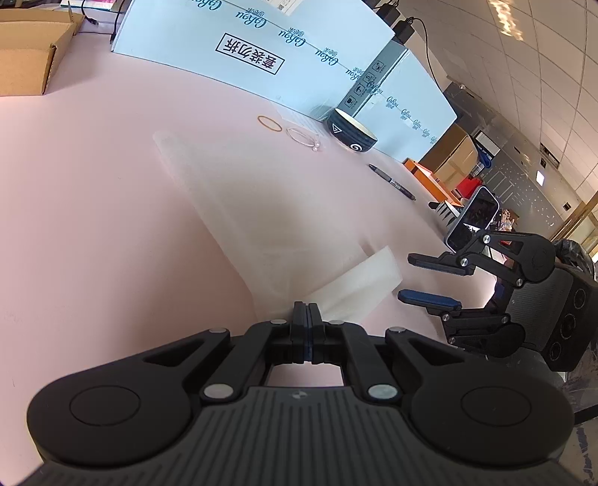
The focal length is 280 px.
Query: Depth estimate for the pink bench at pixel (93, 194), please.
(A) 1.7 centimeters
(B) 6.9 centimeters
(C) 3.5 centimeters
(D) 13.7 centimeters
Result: D
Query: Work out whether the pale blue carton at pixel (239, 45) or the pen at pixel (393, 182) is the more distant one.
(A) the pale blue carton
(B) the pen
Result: B
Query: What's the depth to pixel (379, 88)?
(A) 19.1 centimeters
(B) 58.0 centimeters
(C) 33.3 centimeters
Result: B
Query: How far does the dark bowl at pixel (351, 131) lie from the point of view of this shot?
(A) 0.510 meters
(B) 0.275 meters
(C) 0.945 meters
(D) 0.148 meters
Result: A
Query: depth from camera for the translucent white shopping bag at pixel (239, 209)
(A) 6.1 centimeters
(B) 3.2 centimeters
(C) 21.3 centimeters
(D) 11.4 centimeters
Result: C
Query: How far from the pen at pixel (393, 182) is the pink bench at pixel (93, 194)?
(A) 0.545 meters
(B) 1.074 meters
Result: A
